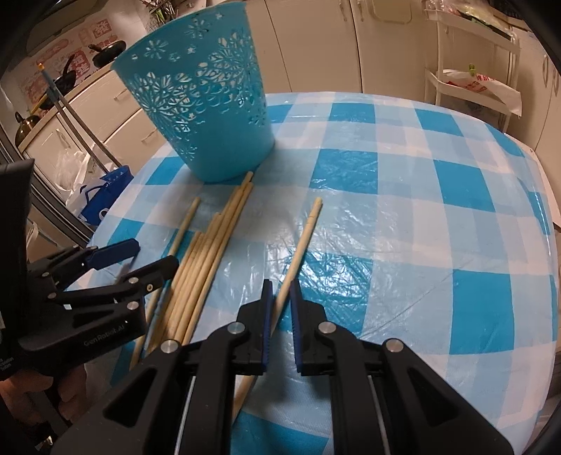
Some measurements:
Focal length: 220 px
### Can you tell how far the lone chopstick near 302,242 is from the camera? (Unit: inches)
Relative to the camera, the lone chopstick near 302,242 sits at a depth of 6.1 inches.

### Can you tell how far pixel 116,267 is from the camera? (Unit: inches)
Relative to the camera, pixel 116,267 sits at a depth of 7.4 inches.

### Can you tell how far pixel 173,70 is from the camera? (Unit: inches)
Relative to the camera, pixel 173,70 sits at a depth of 4.3 inches.

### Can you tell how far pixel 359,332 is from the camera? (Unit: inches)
Relative to the camera, pixel 359,332 sits at a depth of 4.4 inches.

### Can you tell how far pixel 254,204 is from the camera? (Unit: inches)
Relative to the camera, pixel 254,204 sits at a depth of 7.4 inches.

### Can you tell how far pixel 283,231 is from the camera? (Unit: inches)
Relative to the camera, pixel 283,231 sits at a depth of 6.5 inches.

